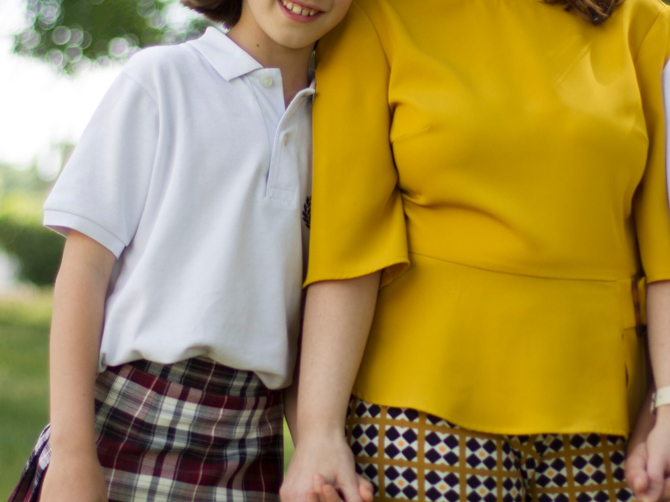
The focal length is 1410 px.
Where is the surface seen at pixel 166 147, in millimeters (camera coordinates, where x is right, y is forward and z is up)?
(-248, 2101, 153)

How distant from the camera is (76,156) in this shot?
2.12 m

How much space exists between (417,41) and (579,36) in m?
0.25

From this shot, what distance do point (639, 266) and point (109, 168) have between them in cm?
80

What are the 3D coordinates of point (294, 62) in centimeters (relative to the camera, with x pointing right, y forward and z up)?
(-6, 222, 30)

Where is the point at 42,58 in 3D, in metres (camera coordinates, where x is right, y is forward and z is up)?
(-2.56, 12.45, 1.69)

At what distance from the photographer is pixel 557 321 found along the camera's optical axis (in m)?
2.01

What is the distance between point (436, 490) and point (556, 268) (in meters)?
0.36

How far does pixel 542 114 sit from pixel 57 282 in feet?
2.43

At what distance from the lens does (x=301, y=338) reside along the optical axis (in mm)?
2107

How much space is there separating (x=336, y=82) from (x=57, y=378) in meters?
0.59

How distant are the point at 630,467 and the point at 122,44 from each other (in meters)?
10.5

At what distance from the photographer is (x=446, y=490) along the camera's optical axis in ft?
6.45

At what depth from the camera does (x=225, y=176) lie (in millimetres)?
2099

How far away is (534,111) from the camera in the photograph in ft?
6.57

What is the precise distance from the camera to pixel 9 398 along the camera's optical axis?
32.0 ft

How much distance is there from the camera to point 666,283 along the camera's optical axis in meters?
2.07

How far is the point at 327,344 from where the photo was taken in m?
2.01
